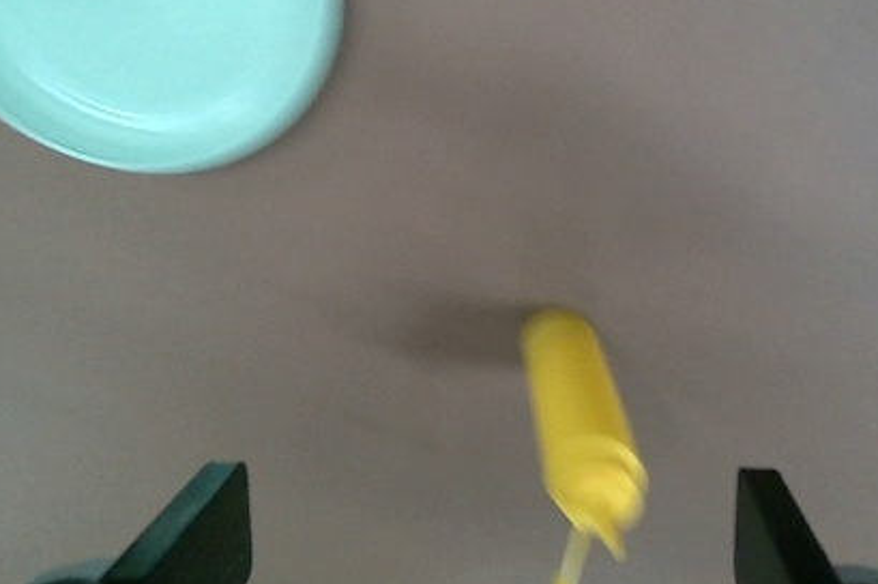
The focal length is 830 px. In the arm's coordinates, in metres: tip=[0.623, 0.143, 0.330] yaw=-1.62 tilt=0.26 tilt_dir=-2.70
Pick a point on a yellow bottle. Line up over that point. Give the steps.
Yellow bottle: at (595, 471)
Going straight down, the gripper lands at: (455, 93)
Gap right in the image: about 0.057 m
Gap up in the image: about -0.157 m
Image right, in the arm's axes = (cos(yaw), sin(yaw)) = (cos(-1.62), sin(-1.62)) = (-0.049, -0.999)
Image up, in the arm's axes = (-sin(yaw), cos(yaw)) = (0.999, -0.049)
Move = gap right * image right + gap up * image up = 0.057 * (-0.049, -0.999) + (-0.157) * (0.999, -0.049) = (-0.160, -0.049) m
Goal = tip + move = (0.623, 0.143) + (-0.160, -0.049) = (0.463, 0.094) m
Length of the move = sqrt((-0.160)^2 + (-0.049)^2) = 0.167 m
Lined up before moving (within 0.02 m)? 0.167 >= 0.02, so no
